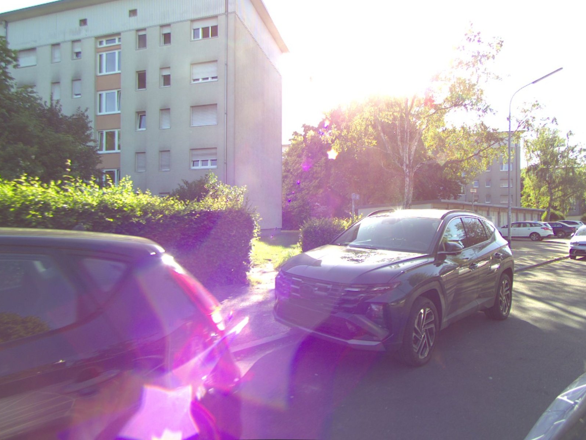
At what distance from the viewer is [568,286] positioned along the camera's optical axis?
8.53 metres

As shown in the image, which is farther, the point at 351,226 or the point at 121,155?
the point at 121,155

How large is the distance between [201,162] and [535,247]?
20930 millimetres

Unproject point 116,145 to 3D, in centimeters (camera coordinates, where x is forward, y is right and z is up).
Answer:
(2678, -1328, 536)

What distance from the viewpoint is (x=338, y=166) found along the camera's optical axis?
32.3 m

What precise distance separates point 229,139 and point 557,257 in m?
17.2

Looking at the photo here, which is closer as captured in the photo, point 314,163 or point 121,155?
point 121,155

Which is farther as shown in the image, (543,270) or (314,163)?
(314,163)

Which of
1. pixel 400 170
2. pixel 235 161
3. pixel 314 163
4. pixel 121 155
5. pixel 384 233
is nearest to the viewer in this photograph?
pixel 384 233

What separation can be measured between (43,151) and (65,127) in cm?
101

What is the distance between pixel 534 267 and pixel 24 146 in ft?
50.3

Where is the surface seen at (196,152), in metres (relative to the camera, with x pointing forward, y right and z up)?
(22.82, -6.15, 4.10)

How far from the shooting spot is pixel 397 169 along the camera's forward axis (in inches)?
1073

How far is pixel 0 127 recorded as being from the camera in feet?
32.6

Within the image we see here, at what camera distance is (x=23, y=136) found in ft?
32.0

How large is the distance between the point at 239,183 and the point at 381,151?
10.7 m

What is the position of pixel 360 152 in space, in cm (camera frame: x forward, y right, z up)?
(2720, 503, 479)

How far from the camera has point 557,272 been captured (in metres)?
10.9

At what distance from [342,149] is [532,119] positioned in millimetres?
11860

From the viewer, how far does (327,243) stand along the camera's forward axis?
4.98 metres

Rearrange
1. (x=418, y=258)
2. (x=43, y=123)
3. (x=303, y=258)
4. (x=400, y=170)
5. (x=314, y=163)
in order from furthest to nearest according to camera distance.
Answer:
(x=314, y=163) → (x=400, y=170) → (x=43, y=123) → (x=303, y=258) → (x=418, y=258)

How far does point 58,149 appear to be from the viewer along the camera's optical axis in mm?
11017

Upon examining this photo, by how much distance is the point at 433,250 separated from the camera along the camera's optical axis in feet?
13.8
